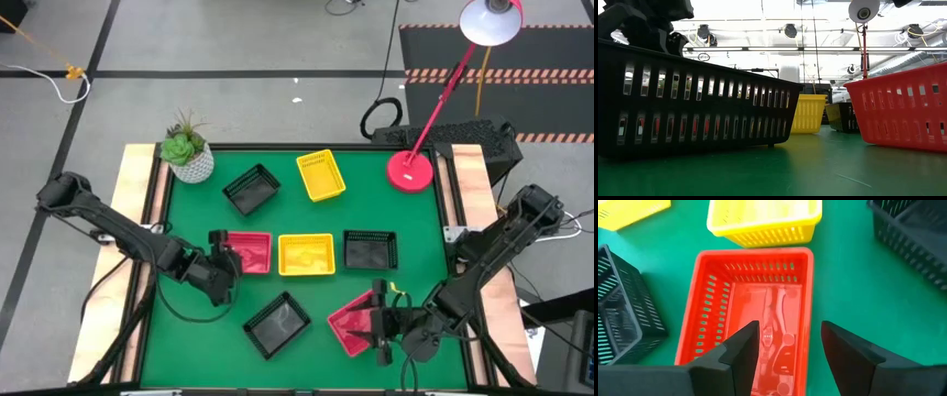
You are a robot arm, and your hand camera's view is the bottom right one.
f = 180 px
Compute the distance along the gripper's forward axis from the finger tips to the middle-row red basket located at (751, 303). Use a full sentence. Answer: The gripper's remaining advance to be level with the middle-row red basket located at (751, 303) is 11.1 centimetres.
